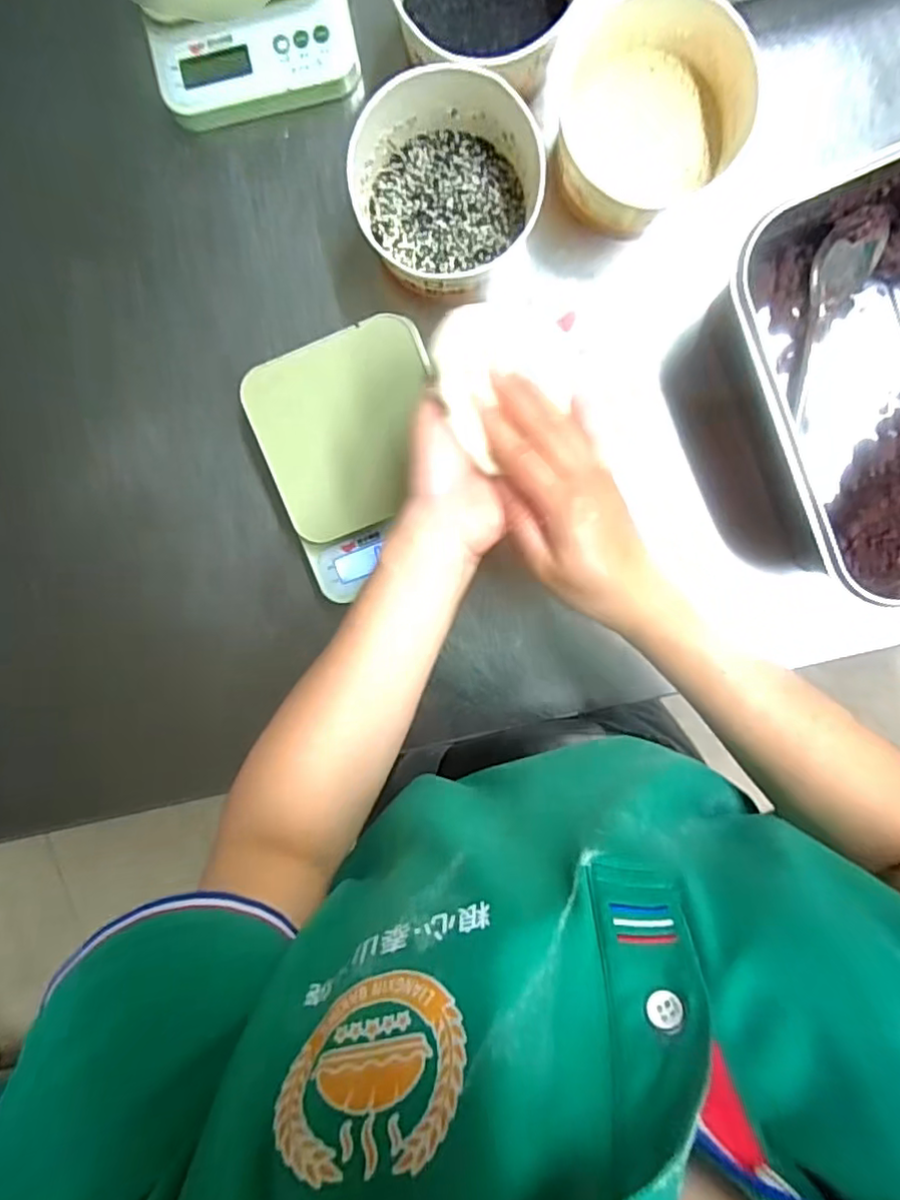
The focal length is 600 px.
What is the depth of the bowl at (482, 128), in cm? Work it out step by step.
Edges: (441, 63), (441, 297)
Real size ≈ 16.9 cm
Size in pixels = 297 - 63 = 234 px
Distance from the camera = focal length * real size / size in pixels = 600 * 16.9 / 234 = 43.3 cm
